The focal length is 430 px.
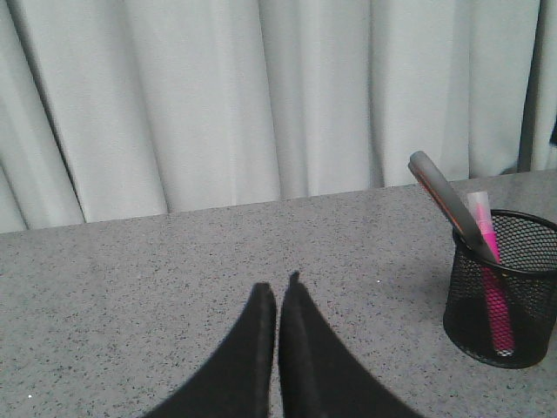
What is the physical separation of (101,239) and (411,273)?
0.372 metres

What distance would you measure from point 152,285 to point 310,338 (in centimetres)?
40.3

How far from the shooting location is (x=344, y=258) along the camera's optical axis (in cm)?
47.9

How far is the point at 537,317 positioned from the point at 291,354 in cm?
30.2

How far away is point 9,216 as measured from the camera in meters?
0.556

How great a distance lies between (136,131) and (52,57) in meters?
0.118

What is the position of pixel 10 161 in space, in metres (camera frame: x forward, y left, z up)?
(0.531, 0.330, 0.037)

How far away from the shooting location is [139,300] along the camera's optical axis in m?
0.435

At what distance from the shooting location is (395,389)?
1.077ft

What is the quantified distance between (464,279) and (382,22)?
0.343 meters

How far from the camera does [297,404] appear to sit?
7.1cm

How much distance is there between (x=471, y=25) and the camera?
54.4cm

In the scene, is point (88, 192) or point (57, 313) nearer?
point (57, 313)

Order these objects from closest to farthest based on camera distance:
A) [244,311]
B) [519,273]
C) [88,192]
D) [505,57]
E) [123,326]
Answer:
1. [244,311]
2. [519,273]
3. [123,326]
4. [88,192]
5. [505,57]

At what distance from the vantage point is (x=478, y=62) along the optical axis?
23.57 inches

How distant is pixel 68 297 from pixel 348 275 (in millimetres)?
290

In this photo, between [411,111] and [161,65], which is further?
[411,111]

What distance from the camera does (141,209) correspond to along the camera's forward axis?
58.0 cm

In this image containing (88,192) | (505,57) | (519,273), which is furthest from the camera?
(505,57)

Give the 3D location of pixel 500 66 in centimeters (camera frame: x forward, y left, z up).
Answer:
(60.4, -30.9, 17.4)

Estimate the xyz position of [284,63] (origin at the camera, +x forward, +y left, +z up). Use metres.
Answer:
(0.540, -0.006, 0.162)

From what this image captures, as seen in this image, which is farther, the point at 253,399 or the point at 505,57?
the point at 505,57

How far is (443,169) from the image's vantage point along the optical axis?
2.044 feet
